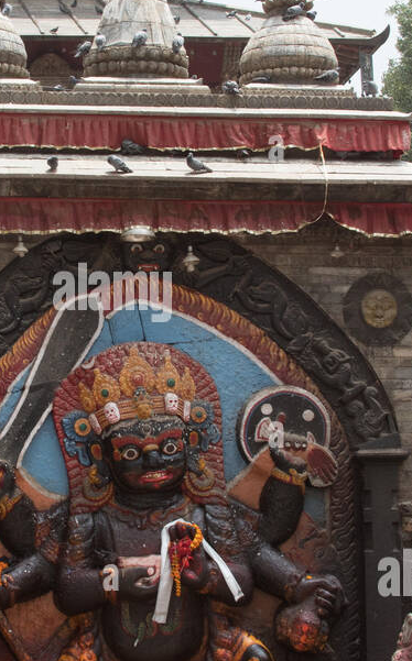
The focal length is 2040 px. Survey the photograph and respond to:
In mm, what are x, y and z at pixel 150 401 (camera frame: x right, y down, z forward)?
(-622, 801, 22803)

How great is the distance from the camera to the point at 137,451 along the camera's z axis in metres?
22.4

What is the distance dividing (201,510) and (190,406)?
3.89 feet

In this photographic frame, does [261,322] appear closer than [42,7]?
Yes

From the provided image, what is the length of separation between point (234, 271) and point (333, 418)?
2074mm

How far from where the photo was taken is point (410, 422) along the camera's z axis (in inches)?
939

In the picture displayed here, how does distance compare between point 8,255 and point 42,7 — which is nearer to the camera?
point 8,255

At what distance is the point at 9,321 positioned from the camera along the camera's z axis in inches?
907

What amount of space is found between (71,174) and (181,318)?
6.90 feet

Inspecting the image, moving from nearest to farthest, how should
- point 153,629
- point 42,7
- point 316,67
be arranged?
point 153,629
point 316,67
point 42,7

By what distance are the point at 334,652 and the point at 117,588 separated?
8.92 feet

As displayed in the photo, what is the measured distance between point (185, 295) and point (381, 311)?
7.70 ft

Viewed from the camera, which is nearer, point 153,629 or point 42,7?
point 153,629

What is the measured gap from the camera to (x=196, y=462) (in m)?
23.1

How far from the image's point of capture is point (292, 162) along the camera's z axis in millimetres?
24431

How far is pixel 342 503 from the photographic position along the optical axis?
23.5 metres

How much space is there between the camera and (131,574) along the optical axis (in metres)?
22.1

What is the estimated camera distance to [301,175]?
23.8m

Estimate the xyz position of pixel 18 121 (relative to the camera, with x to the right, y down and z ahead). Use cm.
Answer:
(-219, -244, 2374)

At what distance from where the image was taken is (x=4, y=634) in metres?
22.2

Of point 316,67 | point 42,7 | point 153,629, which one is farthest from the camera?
point 42,7

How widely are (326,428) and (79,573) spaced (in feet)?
11.3

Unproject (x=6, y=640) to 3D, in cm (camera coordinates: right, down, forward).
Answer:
(-219, 340, 2224)
